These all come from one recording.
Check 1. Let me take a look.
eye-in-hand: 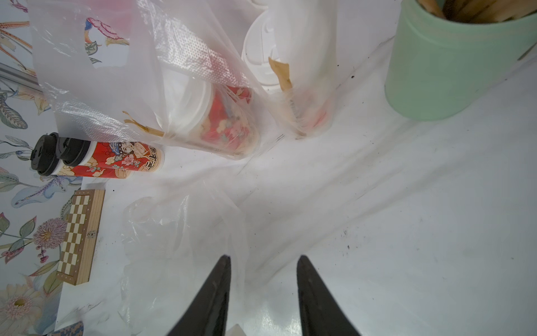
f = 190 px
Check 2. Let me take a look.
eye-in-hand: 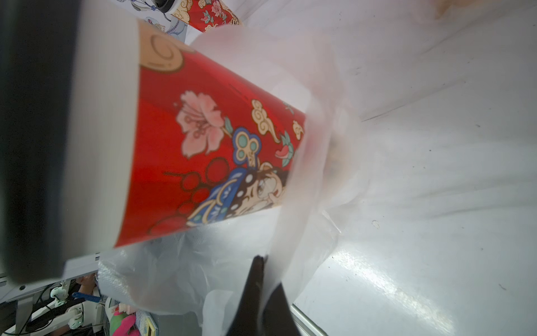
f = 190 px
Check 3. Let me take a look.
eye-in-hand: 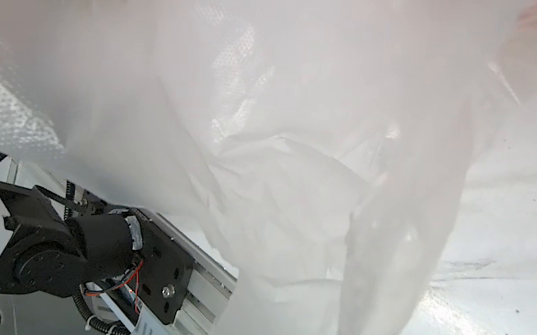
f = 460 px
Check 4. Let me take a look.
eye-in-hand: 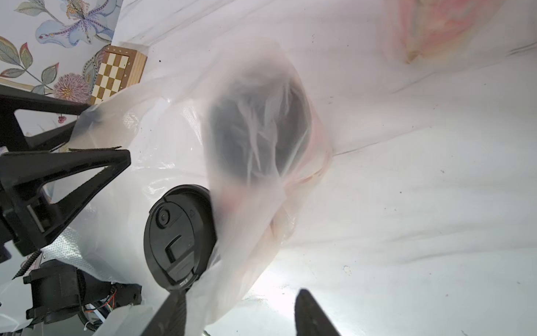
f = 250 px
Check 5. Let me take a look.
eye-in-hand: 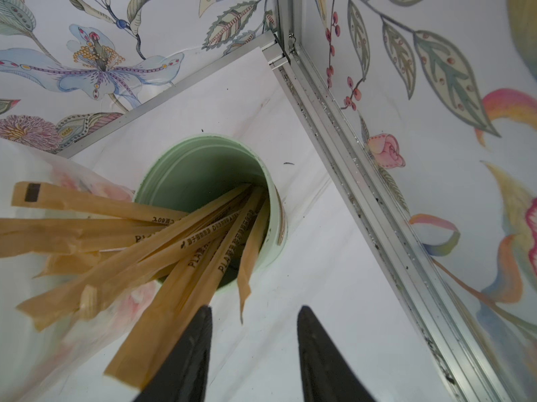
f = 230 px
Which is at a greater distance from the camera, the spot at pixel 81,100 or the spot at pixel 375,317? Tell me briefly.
I think the spot at pixel 81,100.
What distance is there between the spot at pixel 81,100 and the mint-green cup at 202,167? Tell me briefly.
approx 12.1 in
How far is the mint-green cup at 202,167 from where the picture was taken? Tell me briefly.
8.0 in or so.
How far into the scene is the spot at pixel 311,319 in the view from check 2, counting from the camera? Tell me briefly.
Its depth is about 11.7 in.
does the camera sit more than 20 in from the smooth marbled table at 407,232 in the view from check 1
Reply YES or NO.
NO
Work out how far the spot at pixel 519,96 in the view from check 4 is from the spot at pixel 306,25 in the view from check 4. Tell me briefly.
I'd say 9.9 in.
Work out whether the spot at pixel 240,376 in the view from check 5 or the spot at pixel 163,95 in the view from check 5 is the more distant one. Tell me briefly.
My answer is the spot at pixel 163,95 in the view from check 5.
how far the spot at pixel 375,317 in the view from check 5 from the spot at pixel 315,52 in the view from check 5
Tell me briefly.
Straight line: 14.0 in.
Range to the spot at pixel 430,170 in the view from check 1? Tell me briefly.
Looks like 9.7 in.
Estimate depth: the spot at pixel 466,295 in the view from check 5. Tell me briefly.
Looks like 10.8 in.
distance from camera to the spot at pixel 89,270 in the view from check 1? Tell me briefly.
Approximately 21.0 in.
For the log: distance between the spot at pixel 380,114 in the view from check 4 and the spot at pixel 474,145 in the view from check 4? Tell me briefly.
Best guess: 3.6 in.
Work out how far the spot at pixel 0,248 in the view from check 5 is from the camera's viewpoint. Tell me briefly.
Looks like 3.6 in.
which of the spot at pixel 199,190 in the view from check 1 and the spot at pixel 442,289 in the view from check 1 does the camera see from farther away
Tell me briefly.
That would be the spot at pixel 199,190 in the view from check 1.
